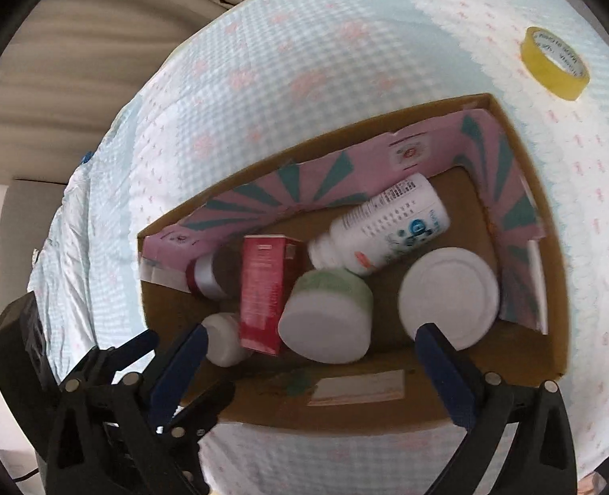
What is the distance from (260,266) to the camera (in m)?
0.196

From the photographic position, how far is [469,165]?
0.154m

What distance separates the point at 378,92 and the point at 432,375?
0.237 metres

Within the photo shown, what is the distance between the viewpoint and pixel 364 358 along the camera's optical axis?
18.0cm

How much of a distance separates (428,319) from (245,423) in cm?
13.9

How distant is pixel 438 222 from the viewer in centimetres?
14.3

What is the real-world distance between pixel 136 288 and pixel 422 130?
448 millimetres

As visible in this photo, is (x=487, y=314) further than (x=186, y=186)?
No

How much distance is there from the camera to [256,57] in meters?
0.267

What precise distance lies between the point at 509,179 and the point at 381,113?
0.456 feet

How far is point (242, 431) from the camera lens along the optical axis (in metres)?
0.239

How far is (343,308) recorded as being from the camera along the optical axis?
0.151m

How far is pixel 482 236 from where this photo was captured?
0.517ft

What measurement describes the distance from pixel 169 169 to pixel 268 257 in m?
0.258

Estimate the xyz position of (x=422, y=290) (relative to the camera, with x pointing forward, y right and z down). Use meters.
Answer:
(0.133, 0.070, 0.025)

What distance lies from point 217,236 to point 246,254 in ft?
0.144

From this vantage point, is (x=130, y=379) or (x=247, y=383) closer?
(x=130, y=379)

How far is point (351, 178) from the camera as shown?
159 millimetres

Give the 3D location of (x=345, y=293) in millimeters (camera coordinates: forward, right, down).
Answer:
(155, 26, 29)

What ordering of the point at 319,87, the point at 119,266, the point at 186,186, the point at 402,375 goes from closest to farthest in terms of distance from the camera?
the point at 402,375 → the point at 319,87 → the point at 186,186 → the point at 119,266

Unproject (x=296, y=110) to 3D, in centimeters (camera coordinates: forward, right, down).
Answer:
(23.5, -0.9, -14.7)

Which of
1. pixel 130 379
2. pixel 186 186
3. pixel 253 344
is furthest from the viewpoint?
pixel 186 186

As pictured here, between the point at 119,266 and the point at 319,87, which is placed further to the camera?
the point at 119,266
